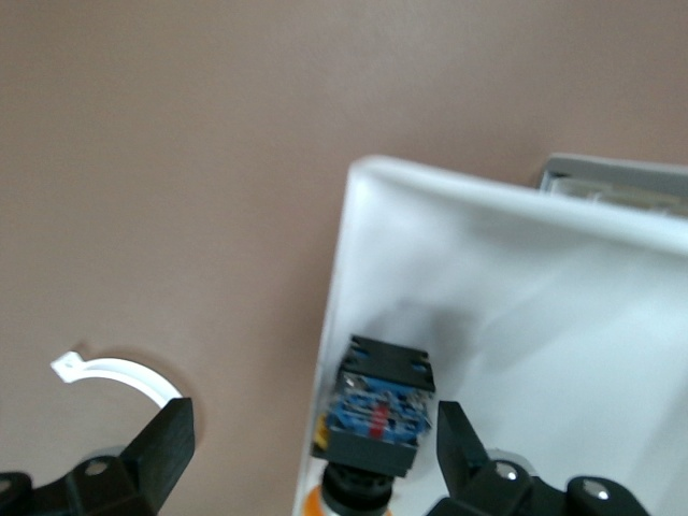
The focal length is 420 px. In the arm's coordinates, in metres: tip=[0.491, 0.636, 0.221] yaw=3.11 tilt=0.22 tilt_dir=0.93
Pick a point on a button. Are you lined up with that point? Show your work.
Button: at (375, 413)
Going straight down, the gripper lands at: (330, 372)
Gap right in the image ≈ 0.022 m
Gap up in the image ≈ 0.001 m
Image right, in the arm's axes = (cos(yaw), sin(yaw)) = (cos(3.11), sin(3.11)) = (-1.000, 0.032)
Image up, in the arm's axes = (-sin(yaw), cos(yaw)) = (-0.032, -1.000)
Move = gap right * image right + gap up * image up = 0.022 * (-1.000, 0.032) + 0.001 * (-0.032, -1.000) = (-0.022, 0.000) m
Goal = tip + move = (0.491, 0.636) + (-0.022, 0.000) = (0.469, 0.636) m
Distance to move = sqrt((-0.022)^2 + 0.000^2) = 0.022 m
Lined up (within 0.02 m)? 0.022 >= 0.02, so no
